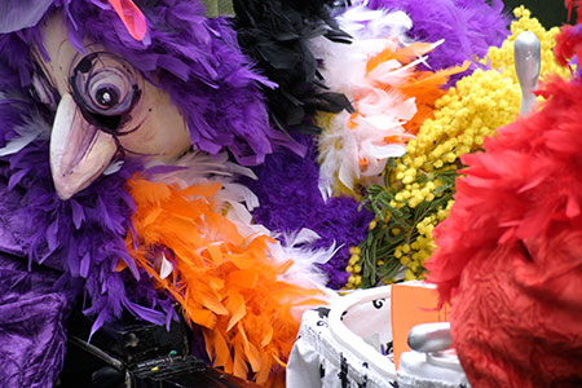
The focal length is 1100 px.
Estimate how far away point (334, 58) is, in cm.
158.0
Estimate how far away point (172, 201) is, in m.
1.52
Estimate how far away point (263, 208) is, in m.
1.58
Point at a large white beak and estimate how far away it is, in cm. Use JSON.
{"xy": [76, 150], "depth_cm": 144.8}
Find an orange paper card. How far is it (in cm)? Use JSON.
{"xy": [413, 312], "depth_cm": 120.7}
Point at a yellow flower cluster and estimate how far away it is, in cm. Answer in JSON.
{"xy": [449, 144], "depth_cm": 149.5}
